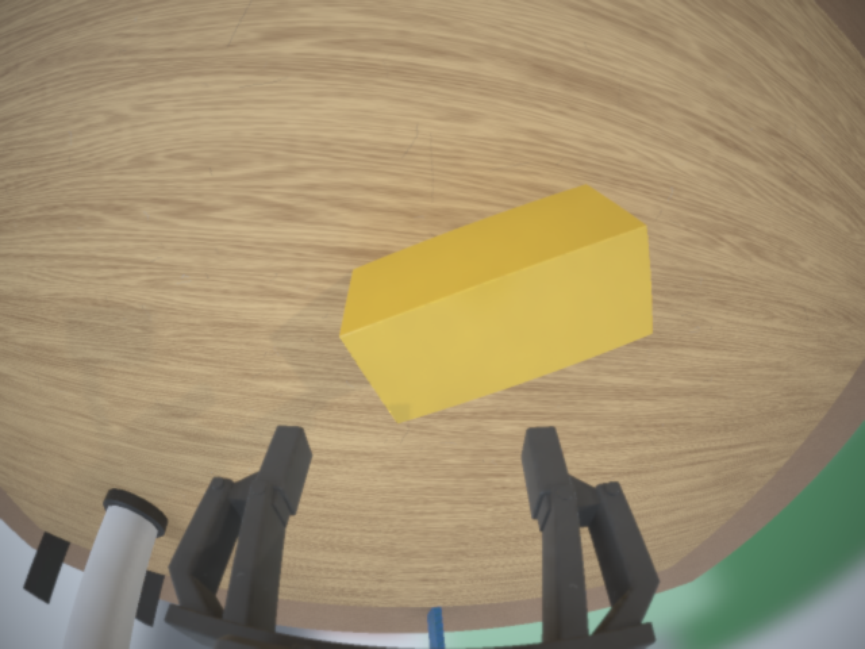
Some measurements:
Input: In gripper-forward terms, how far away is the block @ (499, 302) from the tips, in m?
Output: Around 0.050 m
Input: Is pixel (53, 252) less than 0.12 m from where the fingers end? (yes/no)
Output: No
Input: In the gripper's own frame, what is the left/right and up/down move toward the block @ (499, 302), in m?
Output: Right: 0.033 m; up: 0.029 m
